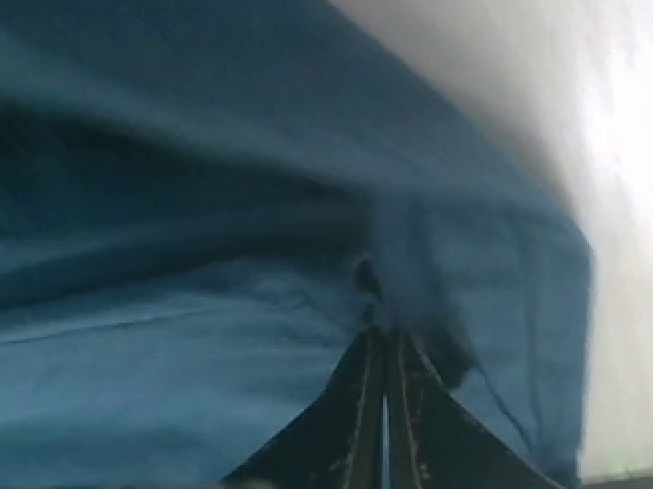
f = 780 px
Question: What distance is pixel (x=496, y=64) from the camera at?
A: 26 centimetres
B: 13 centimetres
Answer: B

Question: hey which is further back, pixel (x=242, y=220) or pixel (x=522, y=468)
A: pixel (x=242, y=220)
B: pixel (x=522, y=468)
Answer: A

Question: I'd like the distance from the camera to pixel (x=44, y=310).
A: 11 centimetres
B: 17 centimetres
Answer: B

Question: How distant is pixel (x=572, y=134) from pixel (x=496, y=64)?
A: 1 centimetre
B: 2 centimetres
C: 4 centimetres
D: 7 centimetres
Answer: B

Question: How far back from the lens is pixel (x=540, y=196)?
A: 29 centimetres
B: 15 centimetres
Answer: B

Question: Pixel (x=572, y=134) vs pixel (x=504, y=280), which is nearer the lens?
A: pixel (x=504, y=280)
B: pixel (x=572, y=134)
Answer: B

